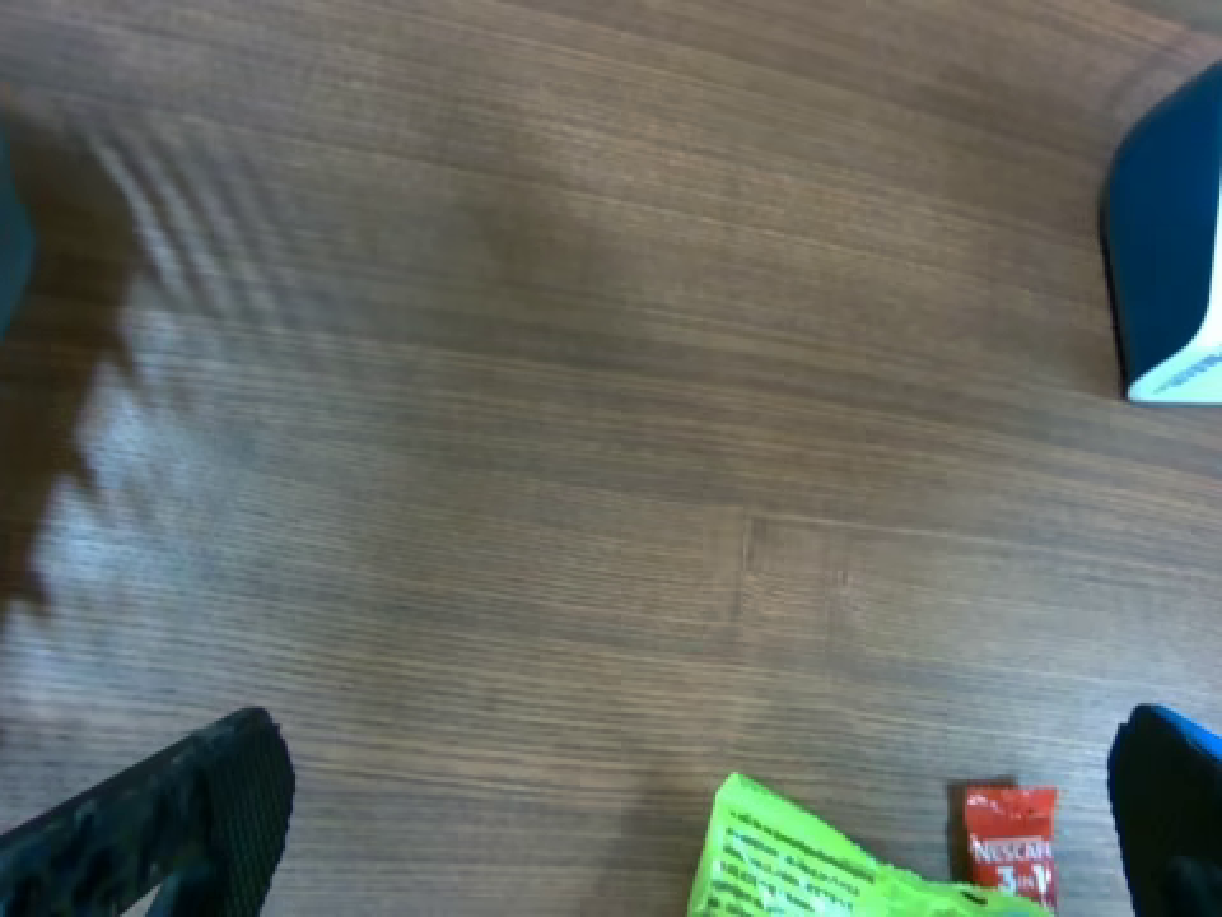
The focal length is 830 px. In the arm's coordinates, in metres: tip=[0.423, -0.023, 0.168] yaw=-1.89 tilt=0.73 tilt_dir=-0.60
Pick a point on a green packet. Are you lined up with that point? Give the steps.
Green packet: pixel (818, 864)
Where the gripper would land if it went straight down: (565, 695)
Offset right in the image ≈ 0.075 m
Offset up in the image ≈ -0.049 m
Image right, in the arm's axes = (cos(yaw), sin(yaw)) = (cos(-1.89), sin(-1.89)) = (-0.314, -0.949)
Image up, in the arm's axes = (-sin(yaw), cos(yaw)) = (0.949, -0.314)
Move = offset right × image right + offset up × image up = 0.075 × (-0.314, -0.949) + (-0.049) × (0.949, -0.314) = (-0.070, -0.056) m
Target = tip + move = (0.423, -0.023) + (-0.070, -0.056) = (0.353, -0.079) m
Distance to move = √((-0.070)² + (-0.056)²) = 0.090 m
Lined up (within 0.02 m)? 0.090 ≥ 0.02, so no
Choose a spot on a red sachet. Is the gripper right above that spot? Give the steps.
Red sachet: pixel (1006, 841)
Where the gripper would land if it went straight down: (565, 695)
Offset right in the image ≈ 0.152 m
Offset up in the image ≈ -0.050 m
Image right, in the arm's axes = (cos(yaw), sin(yaw)) = (cos(-1.89), sin(-1.89)) = (-0.314, -0.949)
Image up, in the arm's axes = (-sin(yaw), cos(yaw)) = (0.949, -0.314)
Move = offset right × image right + offset up × image up = 0.152 × (-0.314, -0.949) + (-0.050) × (0.949, -0.314) = (-0.095, -0.129) m
Target = tip + move = (0.423, -0.023) + (-0.095, -0.129) = (0.328, -0.152) m
Distance to move = √((-0.095)² + (-0.129)²) = 0.160 m
Lined up (within 0.02 m)? 0.160 ≥ 0.02, so no
